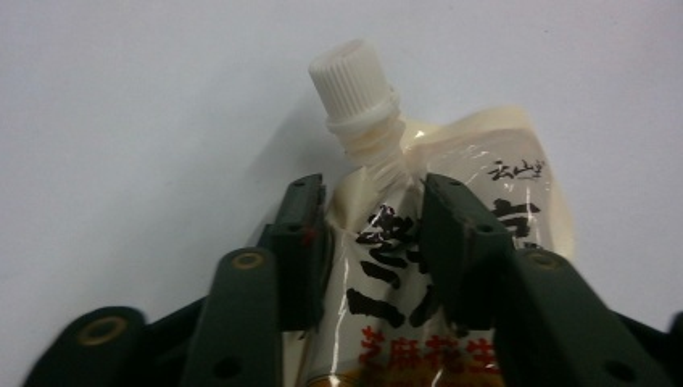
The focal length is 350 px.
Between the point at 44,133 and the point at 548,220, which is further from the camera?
the point at 44,133

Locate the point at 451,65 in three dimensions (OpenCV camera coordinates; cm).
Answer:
(4.2, -4.9, 13.3)

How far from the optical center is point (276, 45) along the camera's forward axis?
13.5 centimetres

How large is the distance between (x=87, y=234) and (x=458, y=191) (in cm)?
11.3

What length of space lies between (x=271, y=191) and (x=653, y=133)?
0.136 meters

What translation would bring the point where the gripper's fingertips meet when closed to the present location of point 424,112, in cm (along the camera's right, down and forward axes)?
(2.0, -3.7, 1.2)

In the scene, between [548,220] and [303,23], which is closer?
[548,220]

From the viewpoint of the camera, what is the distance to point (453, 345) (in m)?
0.073

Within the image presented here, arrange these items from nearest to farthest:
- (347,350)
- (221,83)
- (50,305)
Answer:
(347,350) < (50,305) < (221,83)

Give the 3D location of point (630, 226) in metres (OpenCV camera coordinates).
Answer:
(0.094, 0.011, 0.112)

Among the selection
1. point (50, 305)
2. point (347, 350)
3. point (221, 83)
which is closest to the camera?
point (347, 350)

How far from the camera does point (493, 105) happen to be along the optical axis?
0.416 feet

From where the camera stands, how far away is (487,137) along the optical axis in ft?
0.325

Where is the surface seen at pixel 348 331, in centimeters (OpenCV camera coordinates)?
(0.2, 3.0, 7.5)

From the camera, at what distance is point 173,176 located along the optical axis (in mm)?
118

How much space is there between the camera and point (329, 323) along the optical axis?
0.076 meters

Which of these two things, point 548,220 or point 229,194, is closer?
point 548,220

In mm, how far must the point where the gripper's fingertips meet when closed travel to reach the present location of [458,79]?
63

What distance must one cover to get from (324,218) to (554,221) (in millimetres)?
60

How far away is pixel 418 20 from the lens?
140mm

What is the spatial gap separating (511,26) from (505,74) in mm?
24

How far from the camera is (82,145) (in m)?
0.121

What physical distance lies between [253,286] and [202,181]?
6.9 cm

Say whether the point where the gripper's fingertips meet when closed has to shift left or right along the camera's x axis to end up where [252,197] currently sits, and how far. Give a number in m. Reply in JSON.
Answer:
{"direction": "left", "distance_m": 0.039}

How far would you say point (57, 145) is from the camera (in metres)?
0.121

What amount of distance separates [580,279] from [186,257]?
0.102 m

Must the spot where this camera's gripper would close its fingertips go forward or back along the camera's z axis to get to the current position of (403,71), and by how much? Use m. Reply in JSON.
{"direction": "forward", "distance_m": 0.018}
